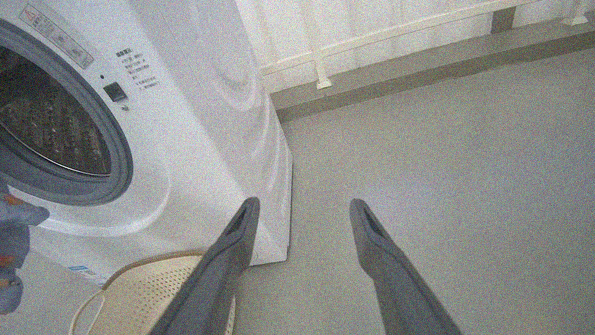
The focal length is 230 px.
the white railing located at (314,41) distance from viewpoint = 1.020 meters
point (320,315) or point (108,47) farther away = point (320,315)
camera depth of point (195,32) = 0.338 meters
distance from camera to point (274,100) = 1.195 meters
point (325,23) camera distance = 1.017 meters
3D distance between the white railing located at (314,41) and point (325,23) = 0.096 meters
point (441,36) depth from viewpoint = 1.094 meters
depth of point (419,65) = 1.019 meters
